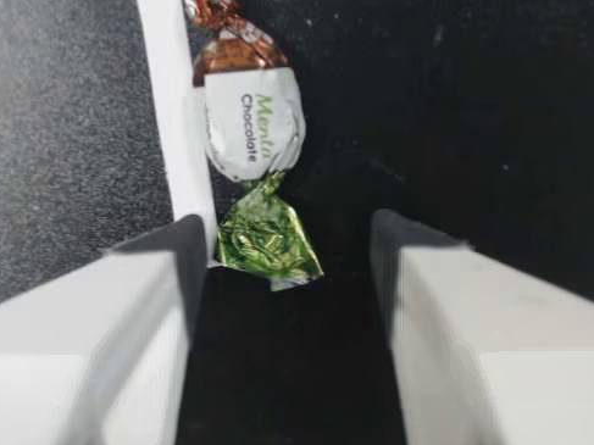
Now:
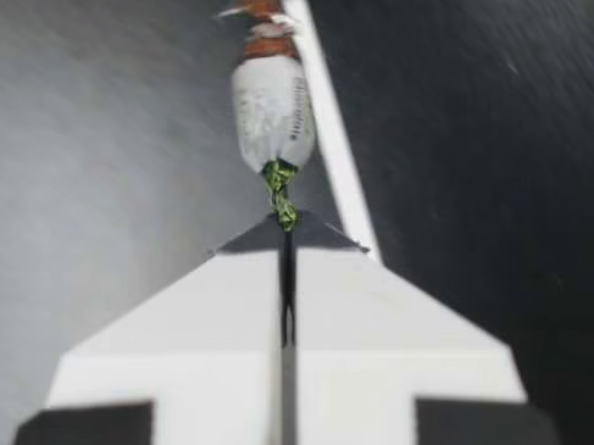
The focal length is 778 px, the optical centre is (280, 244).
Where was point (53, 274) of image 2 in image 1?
out of view
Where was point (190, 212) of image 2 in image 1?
out of view
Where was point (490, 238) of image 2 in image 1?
[405, 112]
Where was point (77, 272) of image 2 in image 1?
out of view
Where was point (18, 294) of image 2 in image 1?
out of view
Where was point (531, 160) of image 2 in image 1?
out of view
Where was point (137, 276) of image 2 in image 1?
out of view
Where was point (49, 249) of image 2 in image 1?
out of view
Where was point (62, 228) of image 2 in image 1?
out of view
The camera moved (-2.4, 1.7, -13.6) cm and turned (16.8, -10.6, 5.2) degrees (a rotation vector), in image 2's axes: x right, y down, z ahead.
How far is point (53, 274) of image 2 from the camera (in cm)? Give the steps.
In image 1: out of view, so can't triangulate
Depth by eye ~ 32.2 cm
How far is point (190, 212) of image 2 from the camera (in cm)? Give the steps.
In image 1: out of view, so can't triangulate
Depth by eye ~ 31.1 cm
